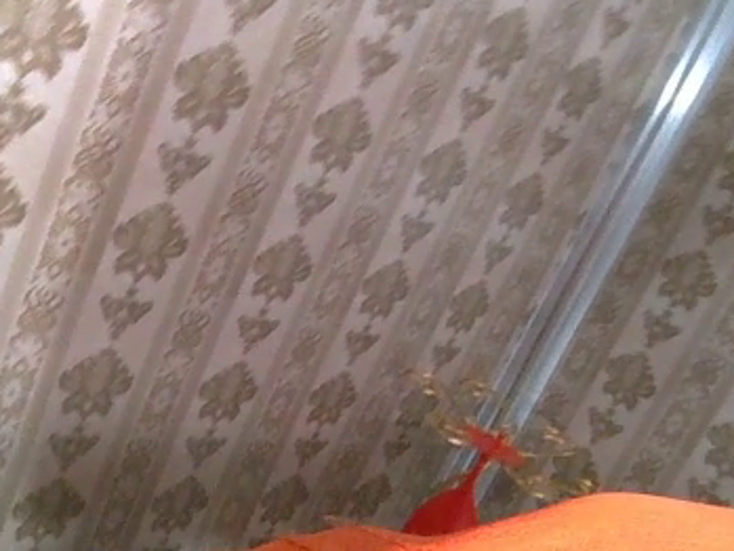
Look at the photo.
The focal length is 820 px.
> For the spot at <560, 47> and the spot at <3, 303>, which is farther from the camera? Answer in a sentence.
When the spot at <560, 47> and the spot at <3, 303> are compared by camera distance, the farther is the spot at <560, 47>.
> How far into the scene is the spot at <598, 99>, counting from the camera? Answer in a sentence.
The spot at <598, 99> is at a depth of 92.1 centimeters.
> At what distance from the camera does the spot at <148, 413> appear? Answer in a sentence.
From where the picture was taken, the spot at <148, 413> is about 73.7 centimeters away.
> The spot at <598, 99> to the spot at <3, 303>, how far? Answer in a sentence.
The distance from the spot at <598, 99> to the spot at <3, 303> is 65.4 centimeters.
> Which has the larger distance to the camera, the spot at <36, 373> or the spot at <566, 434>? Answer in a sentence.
Of the spot at <36, 373> and the spot at <566, 434>, the camera is farther from the spot at <566, 434>.
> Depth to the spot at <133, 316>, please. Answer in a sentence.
From where the picture was taken, the spot at <133, 316> is about 68.0 centimeters away.
